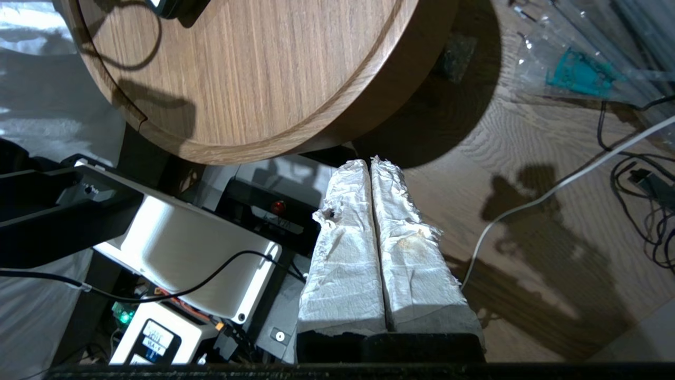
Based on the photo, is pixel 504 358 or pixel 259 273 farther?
pixel 504 358

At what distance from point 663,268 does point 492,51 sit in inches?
22.04

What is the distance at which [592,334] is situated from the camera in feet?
2.55

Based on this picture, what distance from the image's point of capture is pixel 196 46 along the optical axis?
30.6 cm

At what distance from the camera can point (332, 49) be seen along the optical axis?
25.3cm

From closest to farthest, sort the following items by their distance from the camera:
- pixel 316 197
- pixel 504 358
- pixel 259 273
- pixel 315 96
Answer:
pixel 315 96, pixel 259 273, pixel 316 197, pixel 504 358

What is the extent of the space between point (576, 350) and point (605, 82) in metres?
0.63

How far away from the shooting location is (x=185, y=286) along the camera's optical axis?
1.299 feet

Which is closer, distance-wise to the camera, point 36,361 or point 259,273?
point 259,273

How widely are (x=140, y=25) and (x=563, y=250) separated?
0.87 metres

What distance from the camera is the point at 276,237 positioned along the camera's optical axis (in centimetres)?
75.7

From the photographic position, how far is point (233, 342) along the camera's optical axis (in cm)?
53.6

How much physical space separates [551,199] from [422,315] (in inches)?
31.68

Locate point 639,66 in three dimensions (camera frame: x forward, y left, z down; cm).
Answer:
(48.1, -43.7, -18.3)

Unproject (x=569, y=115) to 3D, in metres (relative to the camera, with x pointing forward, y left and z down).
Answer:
(0.683, -0.475, -0.159)

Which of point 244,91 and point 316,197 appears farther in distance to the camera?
point 316,197

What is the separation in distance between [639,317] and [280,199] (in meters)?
0.81

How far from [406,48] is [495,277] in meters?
0.76

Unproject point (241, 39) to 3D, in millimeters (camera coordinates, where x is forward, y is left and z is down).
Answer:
(285, 80, -129)

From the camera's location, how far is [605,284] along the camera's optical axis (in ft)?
2.41

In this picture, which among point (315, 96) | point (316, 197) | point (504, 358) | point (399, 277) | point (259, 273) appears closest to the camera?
point (399, 277)

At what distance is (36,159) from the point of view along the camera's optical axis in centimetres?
56.8

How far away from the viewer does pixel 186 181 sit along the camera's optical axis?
105.4cm
